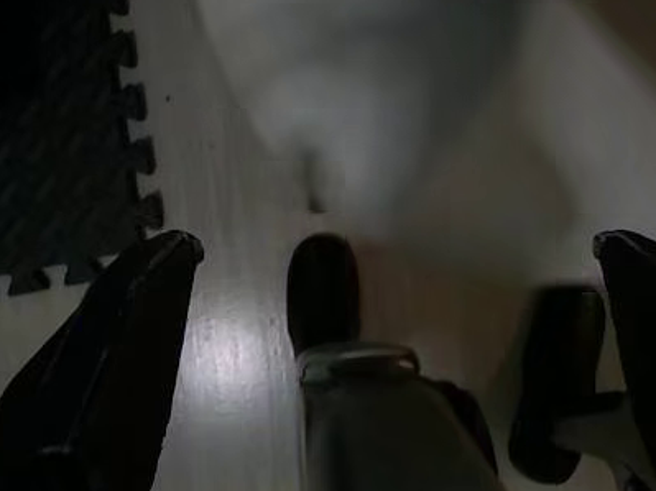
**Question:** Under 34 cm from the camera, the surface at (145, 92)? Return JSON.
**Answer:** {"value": false}

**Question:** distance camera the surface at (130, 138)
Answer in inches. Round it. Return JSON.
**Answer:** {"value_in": 25}

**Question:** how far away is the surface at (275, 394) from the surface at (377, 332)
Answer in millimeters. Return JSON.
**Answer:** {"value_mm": 113}

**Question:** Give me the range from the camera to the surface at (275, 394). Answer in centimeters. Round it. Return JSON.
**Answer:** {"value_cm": 64}

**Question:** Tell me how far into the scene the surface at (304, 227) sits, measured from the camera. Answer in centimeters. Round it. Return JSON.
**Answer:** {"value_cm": 64}

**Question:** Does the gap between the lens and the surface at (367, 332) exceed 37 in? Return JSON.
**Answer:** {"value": false}

